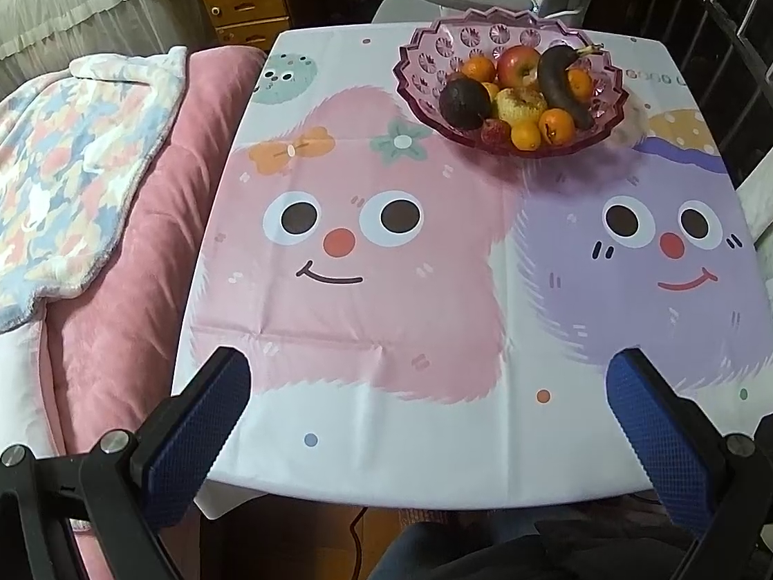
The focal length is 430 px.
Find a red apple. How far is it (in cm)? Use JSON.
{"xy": [518, 61], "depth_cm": 48.5}
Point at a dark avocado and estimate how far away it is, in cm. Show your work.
Position in the image: (462, 103)
Endpoints: (445, 83), (482, 124)
Apparent size = sqrt((482 - 445)^2 + (124 - 83)^2) = 55 px
Real size: about 5.8 cm
Distance from the camera = focal length * real size / apparent size = 430 * 5.8 / 55 = 45.3 cm
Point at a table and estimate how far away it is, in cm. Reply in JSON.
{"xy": [399, 358], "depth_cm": 37.7}
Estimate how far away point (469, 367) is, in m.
0.371
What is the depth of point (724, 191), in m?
0.455
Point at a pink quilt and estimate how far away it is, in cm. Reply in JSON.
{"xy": [135, 287], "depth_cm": 56.0}
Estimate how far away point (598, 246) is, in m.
0.425
